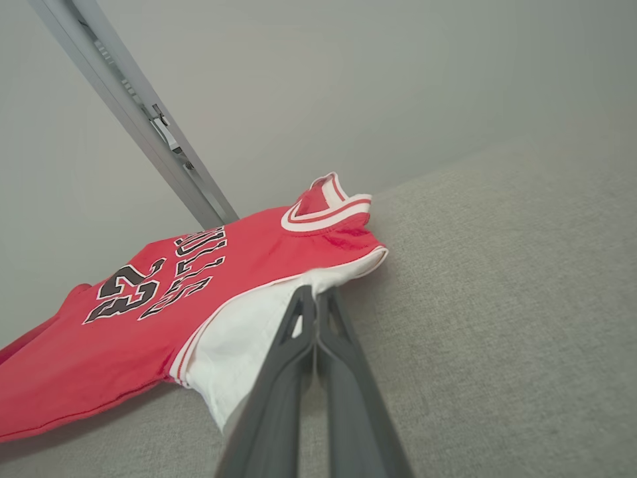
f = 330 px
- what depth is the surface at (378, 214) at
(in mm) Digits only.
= 303
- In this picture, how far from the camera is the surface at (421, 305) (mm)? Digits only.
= 195
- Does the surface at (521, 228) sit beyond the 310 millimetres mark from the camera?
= No
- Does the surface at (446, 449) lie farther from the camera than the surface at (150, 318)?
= No
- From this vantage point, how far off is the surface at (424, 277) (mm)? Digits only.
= 212
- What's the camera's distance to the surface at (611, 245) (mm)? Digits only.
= 174
